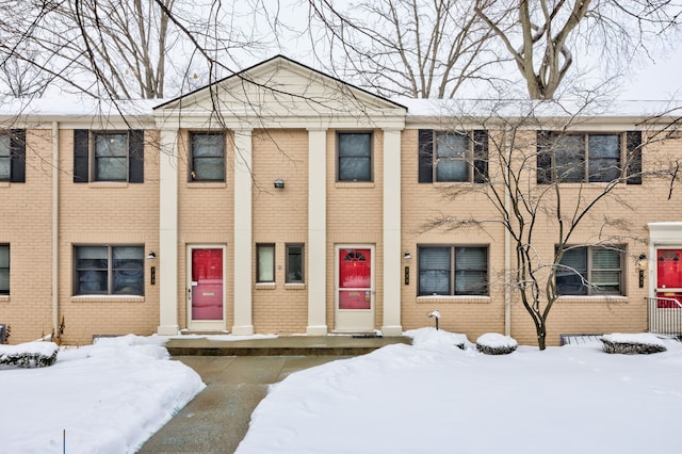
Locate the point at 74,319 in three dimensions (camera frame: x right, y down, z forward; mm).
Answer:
(-6809, 2351, 10797)

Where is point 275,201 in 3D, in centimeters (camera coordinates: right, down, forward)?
(-168, -64, 1087)

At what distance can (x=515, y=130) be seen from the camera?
9.19 m

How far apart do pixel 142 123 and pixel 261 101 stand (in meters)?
2.98

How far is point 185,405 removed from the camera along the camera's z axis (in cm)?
620

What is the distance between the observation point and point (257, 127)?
10641 mm

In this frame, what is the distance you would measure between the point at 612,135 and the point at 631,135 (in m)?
0.41

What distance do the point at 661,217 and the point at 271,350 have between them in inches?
402

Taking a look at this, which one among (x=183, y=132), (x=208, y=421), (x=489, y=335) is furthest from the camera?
(x=183, y=132)

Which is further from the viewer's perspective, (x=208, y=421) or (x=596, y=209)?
(x=596, y=209)

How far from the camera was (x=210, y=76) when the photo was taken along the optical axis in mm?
4492

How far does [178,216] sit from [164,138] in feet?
6.57

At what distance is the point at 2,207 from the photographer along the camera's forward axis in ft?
35.5

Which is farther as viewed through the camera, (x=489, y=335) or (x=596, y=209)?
(x=596, y=209)

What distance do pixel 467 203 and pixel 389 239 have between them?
7.26 ft

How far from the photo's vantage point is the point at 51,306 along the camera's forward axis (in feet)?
35.3

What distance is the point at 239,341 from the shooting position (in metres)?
9.97

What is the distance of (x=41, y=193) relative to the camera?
10.8 metres

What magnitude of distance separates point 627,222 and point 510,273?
126 inches

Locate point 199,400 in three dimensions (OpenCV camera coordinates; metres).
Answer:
(-2.16, 2.65, 6.47)

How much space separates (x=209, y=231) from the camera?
1079 centimetres

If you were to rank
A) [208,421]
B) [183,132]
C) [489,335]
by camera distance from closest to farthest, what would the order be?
[208,421] → [489,335] → [183,132]

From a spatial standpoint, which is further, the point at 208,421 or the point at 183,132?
the point at 183,132
